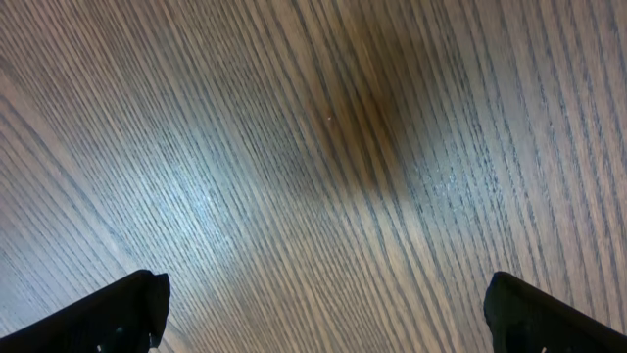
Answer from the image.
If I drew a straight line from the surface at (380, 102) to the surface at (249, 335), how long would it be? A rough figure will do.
16 cm

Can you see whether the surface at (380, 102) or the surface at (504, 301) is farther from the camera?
The surface at (380, 102)

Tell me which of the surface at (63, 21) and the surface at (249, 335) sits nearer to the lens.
The surface at (63, 21)

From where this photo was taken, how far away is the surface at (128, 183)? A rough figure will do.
17 cm

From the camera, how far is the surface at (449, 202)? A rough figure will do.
16 cm

